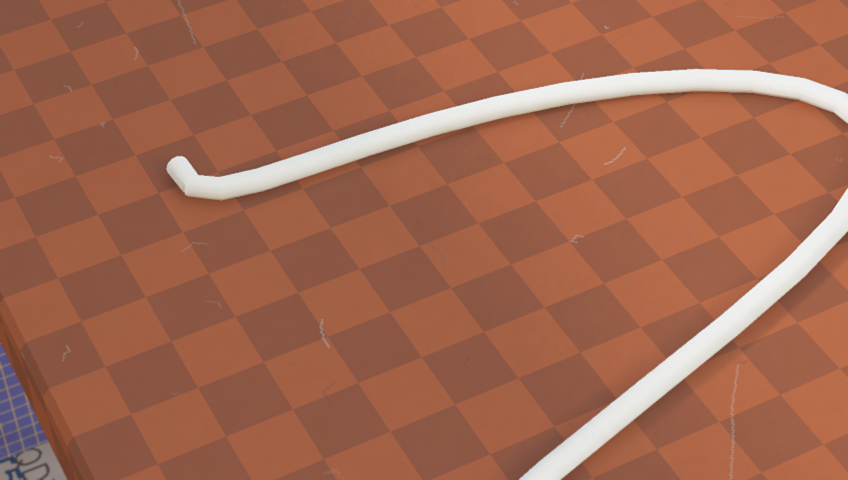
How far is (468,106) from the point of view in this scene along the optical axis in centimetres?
50.9

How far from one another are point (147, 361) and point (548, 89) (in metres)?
0.136

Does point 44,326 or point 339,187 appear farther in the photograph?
point 339,187

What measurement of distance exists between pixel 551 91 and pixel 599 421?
0.383 feet

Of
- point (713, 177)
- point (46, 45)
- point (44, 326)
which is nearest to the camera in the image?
point (44, 326)

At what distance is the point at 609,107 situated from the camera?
516 mm

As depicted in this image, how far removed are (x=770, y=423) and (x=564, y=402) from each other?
48 mm

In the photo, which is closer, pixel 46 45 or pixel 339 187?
pixel 339 187

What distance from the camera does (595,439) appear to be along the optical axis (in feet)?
1.399

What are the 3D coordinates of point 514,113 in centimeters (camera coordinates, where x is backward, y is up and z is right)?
(-51.2, 3.4, 2.4)

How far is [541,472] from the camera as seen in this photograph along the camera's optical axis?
419mm

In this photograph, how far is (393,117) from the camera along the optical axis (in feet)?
1.691

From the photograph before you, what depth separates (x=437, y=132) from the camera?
50.7 cm

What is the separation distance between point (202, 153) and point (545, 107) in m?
0.093

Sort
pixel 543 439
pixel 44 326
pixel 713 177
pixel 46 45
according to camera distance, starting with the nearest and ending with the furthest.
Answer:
1. pixel 543 439
2. pixel 44 326
3. pixel 713 177
4. pixel 46 45

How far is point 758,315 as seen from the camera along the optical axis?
1.494ft

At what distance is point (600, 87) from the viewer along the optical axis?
0.514 meters

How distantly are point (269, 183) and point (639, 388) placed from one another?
11.7cm

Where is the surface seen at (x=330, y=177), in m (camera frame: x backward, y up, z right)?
(-0.499, 0.016, -0.025)

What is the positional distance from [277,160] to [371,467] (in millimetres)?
108

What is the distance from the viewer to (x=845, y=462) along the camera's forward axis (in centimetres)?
42.6

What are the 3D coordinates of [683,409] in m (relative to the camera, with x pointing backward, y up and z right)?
(-0.438, -0.039, 0.060)
